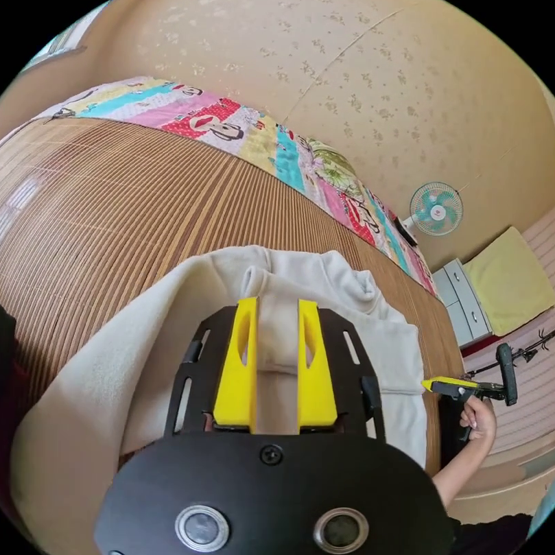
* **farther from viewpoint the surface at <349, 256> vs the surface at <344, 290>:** the surface at <349, 256>
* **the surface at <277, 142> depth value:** 81.7 cm
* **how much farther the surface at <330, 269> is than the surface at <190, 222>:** 7.8 cm
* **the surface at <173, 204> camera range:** 29.1 cm
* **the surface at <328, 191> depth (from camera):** 85.0 cm
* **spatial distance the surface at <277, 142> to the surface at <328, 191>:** 34.3 cm
